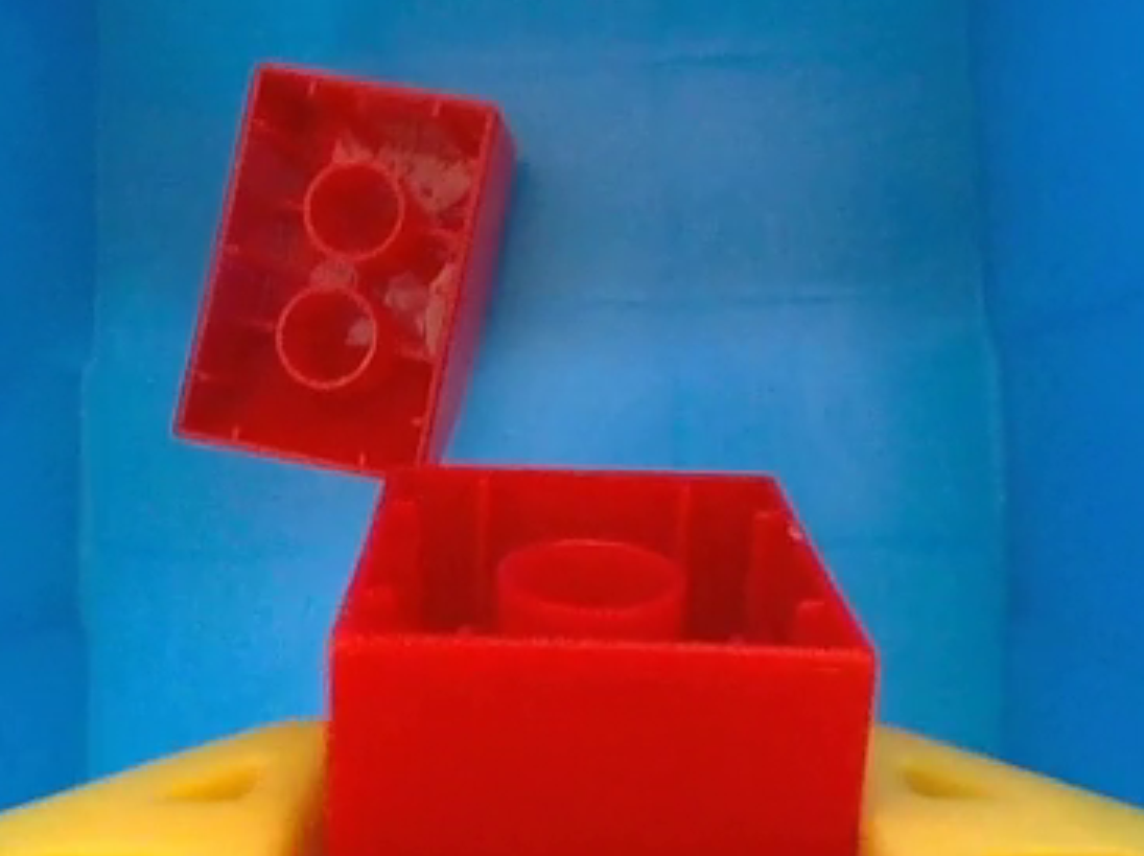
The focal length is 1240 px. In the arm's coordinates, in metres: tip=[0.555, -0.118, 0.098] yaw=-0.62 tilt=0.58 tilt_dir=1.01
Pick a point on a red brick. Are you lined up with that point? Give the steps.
Red brick: pixel (600, 776)
Going straight down, the gripper lands at: (573, 779)
Error right in the image ~ 0.003 m
Error up in the image ~ 0.006 m
Image right, in the arm's axes = (cos(yaw), sin(yaw)) = (cos(-0.62), sin(-0.62)) = (0.814, -0.581)
Image up, in the arm's axes = (-sin(yaw), cos(yaw)) = (0.581, 0.814)
Move = error right * image right + error up * image up = 0.003 * (0.814, -0.581) + 0.006 * (0.581, 0.814) = (0.006, 0.003) m
Goal = tip + move = (0.555, -0.118) + (0.006, 0.003) = (0.561, -0.115) m
Distance to move = sqrt(0.006**2 + 0.003**2) = 0.007 m
Lined up (within 0.02 m)? 0.007 < 0.02, so yes
